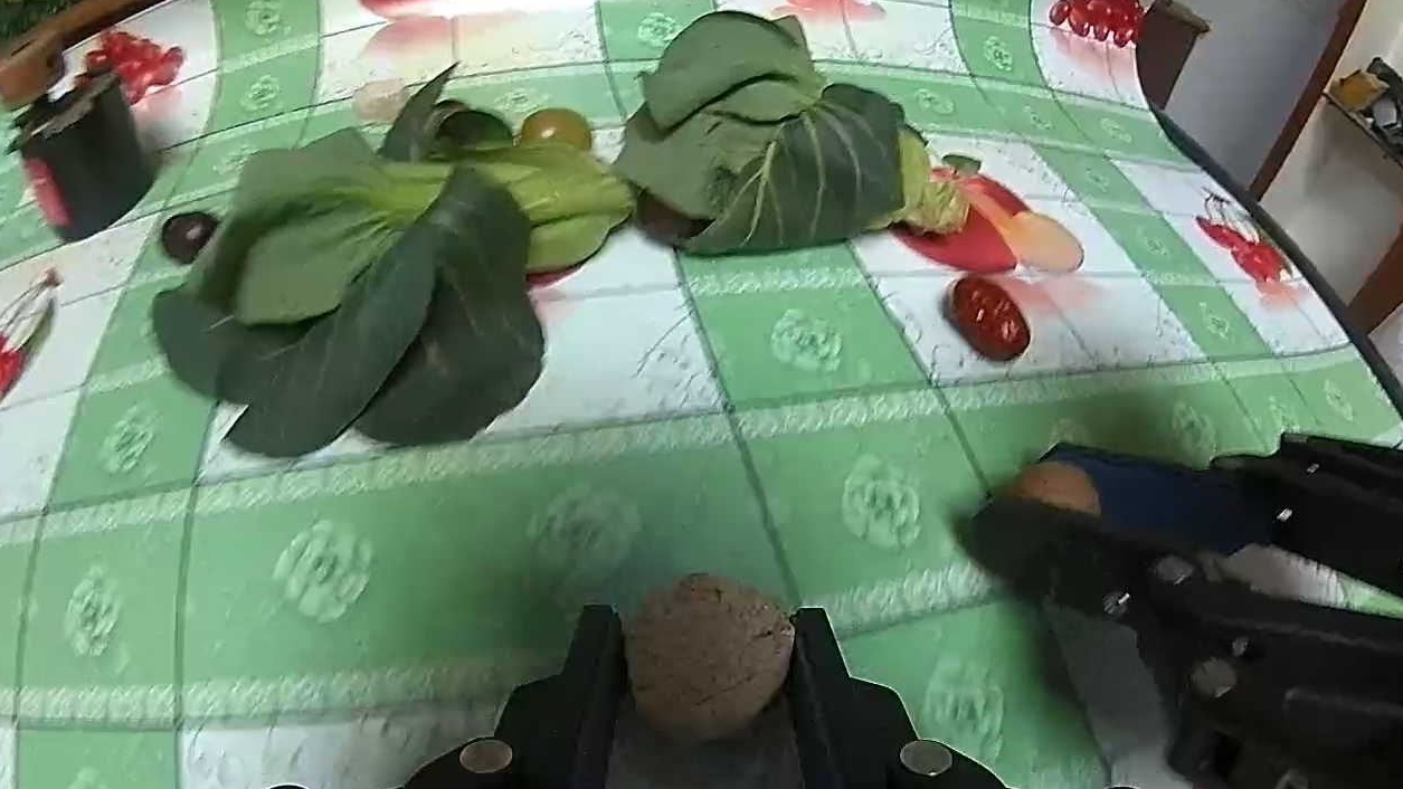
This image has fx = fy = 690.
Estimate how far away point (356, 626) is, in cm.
12.7
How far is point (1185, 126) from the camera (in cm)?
113.2
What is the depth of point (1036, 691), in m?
0.134
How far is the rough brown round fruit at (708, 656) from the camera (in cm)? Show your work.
Real size ≈ 2.9 cm
Opposite edges: (708, 574), (708, 739)
Size in the image = 739 - 574 = 165 px
Distance from the camera = focal length × real size / size in the image = 690 × 2.9 / 165 = 12.1 cm
